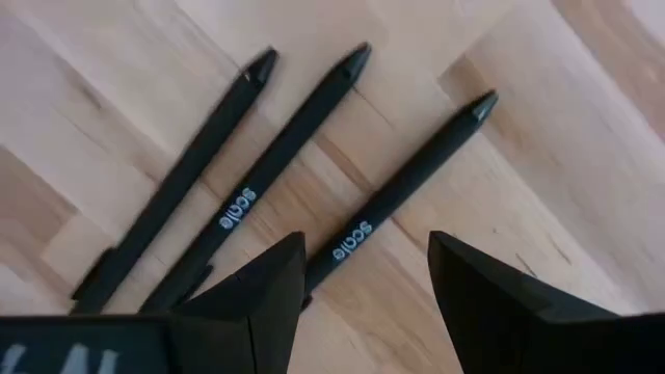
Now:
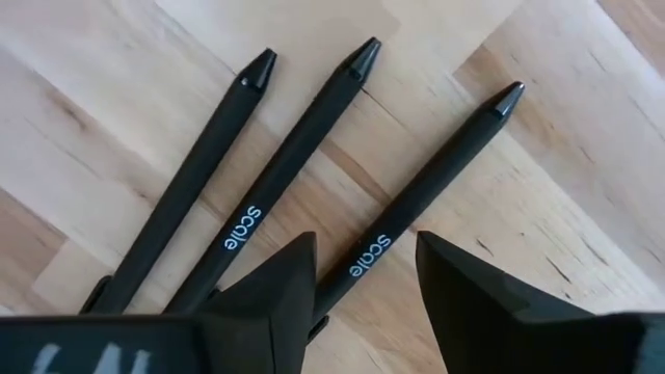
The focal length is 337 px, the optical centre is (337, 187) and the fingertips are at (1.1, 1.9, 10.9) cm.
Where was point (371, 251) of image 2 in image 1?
[354, 236]
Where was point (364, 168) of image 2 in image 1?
[350, 160]
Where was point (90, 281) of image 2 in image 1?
[94, 250]
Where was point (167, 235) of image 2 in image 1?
[168, 212]
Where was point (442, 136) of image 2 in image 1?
[424, 135]
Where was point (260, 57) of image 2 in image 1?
[262, 54]
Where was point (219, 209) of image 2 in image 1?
[217, 190]
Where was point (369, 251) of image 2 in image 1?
[352, 236]
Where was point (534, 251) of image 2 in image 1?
[505, 248]
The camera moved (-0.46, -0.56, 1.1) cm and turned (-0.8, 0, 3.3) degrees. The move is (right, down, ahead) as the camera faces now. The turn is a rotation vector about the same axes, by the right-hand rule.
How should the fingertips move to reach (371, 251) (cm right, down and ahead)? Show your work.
Match in image 1: (354, 236)
Lens distortion: small
Corrected for the turn = (354, 236) rotated by (0.8, 0, -3.3) degrees = (357, 230)
Shift in y = 230 - 251 = -21 px
Pixels from centre = 230 - 187 = 43 px
Depth = (focal length * move down - pixels from centre * move ahead) / shift = (337 * (-0.56) - 43 * 1.1) / (-21) = (-188.72 - 47.3) / (-21) = -236.02 / (-21) = 11.2 cm
Right of the camera = (x - centre x) * depth / focal length = (371 - 337) * 11.2 / 337 = 1.1 cm
Down from the camera = (y - centre y) * depth / focal length = (251 - 187) * 11.2 / 337 = 2.1 cm
Offset = (right, down, depth) - fingertips = (1.1, 2.1, 11.2) - (1.1, 1.9, 10.9) = (0.0, 0.2, 0.3) cm
Between the fingers? yes
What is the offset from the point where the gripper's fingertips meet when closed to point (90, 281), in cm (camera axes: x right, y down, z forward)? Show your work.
Match in image 1: (94, 250)
Lens distortion: small
Corrected for the turn = (94, 250) rotated by (0.8, 0, -3.3) degrees = (99, 259)
Shift in y = 259 - 281 = -22 px
Pixels from centre = 259 - 187 = 72 px
Depth = (focal length * move down - pixels from centre * move ahead) / shift = (337 * (-0.56) - 72 * 1.1) / (-22) = (-188.72 - 79.2) / (-22) = -267.92 / (-22) = 12.2 cm
Right of the camera ≈ -9.1 cm
Down from the camera ≈ 3.4 cm
Offset = (right, down, depth) - fingertips = (-9.1, 3.4, 12.2) - (1.1, 1.9, 10.9) = (-10.2, 1.5, 1.3) cm
Between the fingers? no
